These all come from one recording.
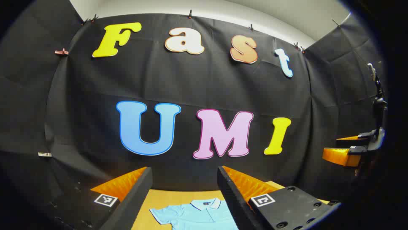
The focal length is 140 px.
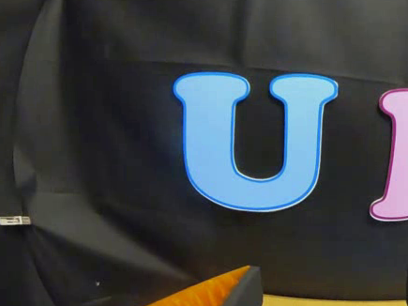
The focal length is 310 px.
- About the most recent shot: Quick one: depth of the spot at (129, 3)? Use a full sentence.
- The distance from the camera to the spot at (129, 3) is 64 centimeters.
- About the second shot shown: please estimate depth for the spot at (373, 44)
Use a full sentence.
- The spot at (373, 44) has a depth from the camera of 47 centimeters.
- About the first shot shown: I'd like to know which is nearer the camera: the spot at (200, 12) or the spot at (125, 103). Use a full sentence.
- Checking the spot at (200, 12) against the spot at (125, 103), the one with less depth is the spot at (125, 103).
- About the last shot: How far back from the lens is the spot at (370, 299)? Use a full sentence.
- The picture puts the spot at (370, 299) at a depth of 63 centimeters.
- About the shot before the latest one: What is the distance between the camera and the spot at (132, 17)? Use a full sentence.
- Measured from the camera, the spot at (132, 17) is 57 centimeters away.
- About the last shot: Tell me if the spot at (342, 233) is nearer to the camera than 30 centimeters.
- nope
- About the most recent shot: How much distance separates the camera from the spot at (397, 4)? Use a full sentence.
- Relative to the camera, the spot at (397, 4) sits at a depth of 45 centimeters.
